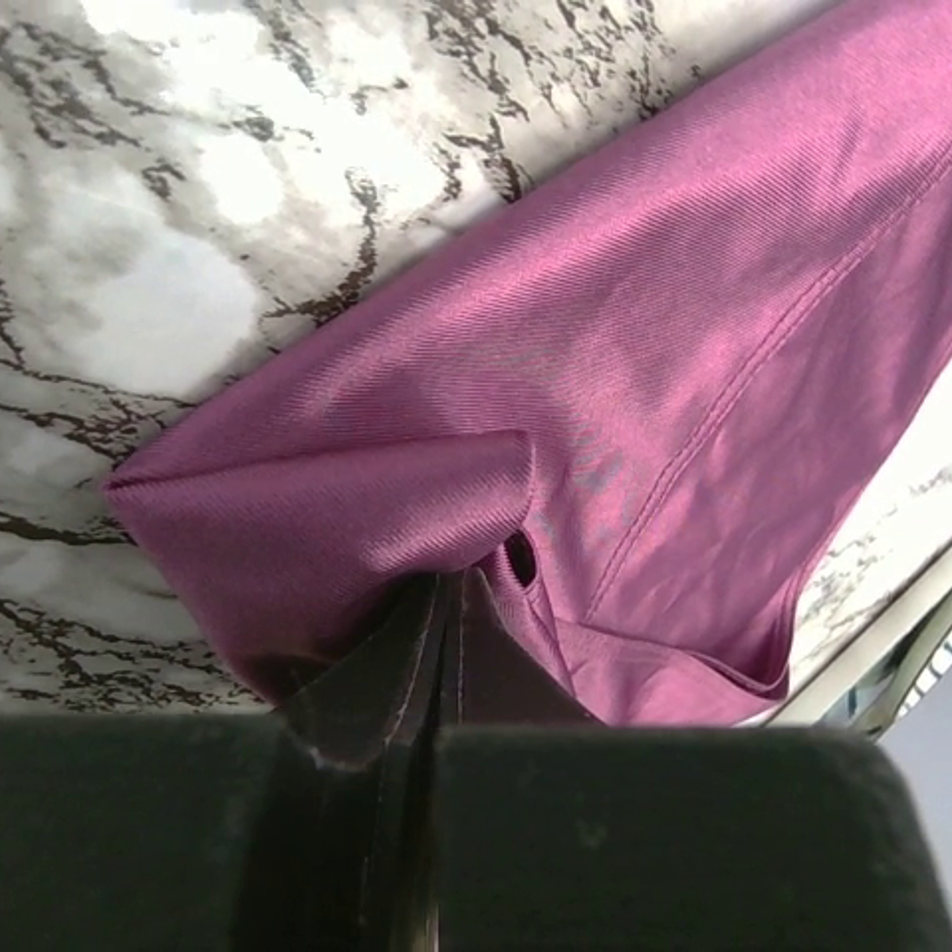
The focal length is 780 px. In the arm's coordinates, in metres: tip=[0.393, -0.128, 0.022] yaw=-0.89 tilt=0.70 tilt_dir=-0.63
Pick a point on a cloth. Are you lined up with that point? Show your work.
Cloth: pixel (627, 401)
Going straight down, the gripper lands at: (433, 565)
Error right in the picture ≈ 0.049 m
Error up in the picture ≈ 0.019 m
Picture right, in the arm's axes = (cos(yaw), sin(yaw)) = (cos(-0.89), sin(-0.89)) = (0.629, -0.777)
Picture up, in the arm's axes = (-sin(yaw), cos(yaw)) = (0.777, 0.629)
Move = error right · picture right + error up · picture up = 0.049 · (0.629, -0.777) + 0.019 · (0.777, 0.629) = (0.046, -0.026) m
Target = tip + move = (0.393, -0.128) + (0.046, -0.026) = (0.439, -0.154) m
Length of the move = √(0.046² + (-0.026)²) = 0.053 m
Lined up (within 0.02 m)? 0.053 ≥ 0.02, so no
